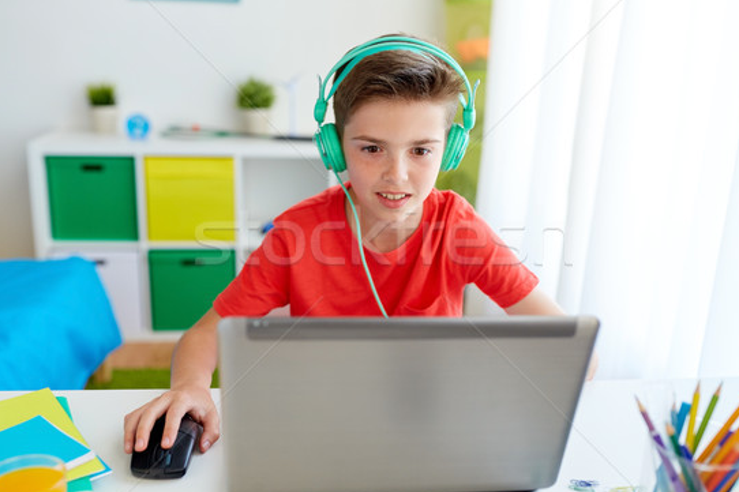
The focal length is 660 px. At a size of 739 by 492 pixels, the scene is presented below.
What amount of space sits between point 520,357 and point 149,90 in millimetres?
2427

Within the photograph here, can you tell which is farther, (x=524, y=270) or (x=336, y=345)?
(x=524, y=270)

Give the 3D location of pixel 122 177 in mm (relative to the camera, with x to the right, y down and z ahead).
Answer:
(-905, -250, 2436)

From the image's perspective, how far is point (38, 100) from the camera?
266 cm

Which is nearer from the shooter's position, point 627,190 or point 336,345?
point 336,345

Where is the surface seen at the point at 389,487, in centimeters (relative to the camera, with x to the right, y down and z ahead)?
(2, 24, 67)

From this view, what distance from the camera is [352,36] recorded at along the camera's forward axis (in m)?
2.67

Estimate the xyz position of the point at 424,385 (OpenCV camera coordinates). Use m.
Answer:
(0.05, 0.12, 0.60)

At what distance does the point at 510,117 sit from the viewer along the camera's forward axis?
6.87 feet

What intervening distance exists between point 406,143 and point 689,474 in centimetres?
59

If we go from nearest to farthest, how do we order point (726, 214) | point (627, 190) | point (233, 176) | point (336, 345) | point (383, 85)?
point (336, 345)
point (383, 85)
point (726, 214)
point (627, 190)
point (233, 176)

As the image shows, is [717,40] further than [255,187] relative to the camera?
No

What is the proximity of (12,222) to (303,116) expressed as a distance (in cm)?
128

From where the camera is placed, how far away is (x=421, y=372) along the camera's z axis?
0.59m

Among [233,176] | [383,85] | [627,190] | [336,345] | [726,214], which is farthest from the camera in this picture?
[233,176]

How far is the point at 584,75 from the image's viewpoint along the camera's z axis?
64.1 inches

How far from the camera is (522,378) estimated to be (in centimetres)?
61

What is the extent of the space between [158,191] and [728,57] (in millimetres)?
1895

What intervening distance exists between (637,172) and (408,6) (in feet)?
4.91

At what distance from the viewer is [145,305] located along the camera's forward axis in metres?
2.57

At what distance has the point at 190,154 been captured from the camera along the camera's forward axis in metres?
2.40

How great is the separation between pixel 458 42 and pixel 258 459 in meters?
2.18

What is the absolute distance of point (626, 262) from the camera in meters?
1.51
